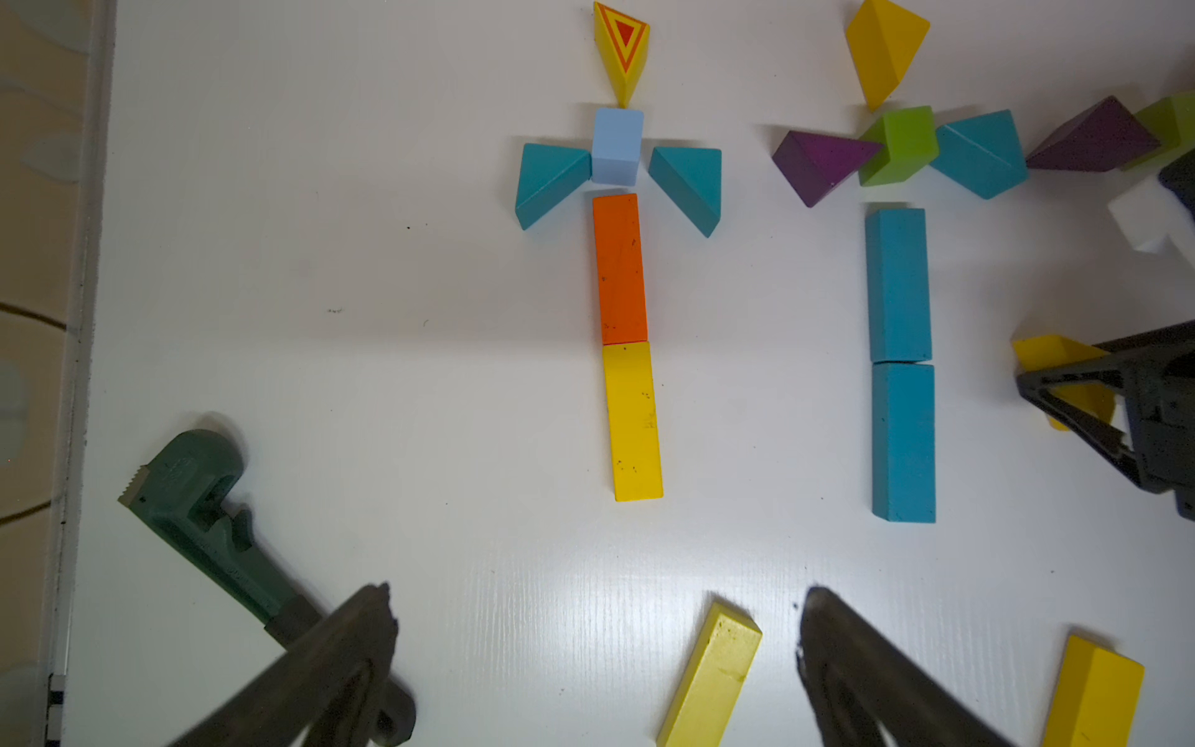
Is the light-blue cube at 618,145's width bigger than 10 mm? Yep.
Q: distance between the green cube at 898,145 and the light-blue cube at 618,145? About 167 mm.
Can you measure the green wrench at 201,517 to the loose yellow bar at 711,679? About 321 mm.
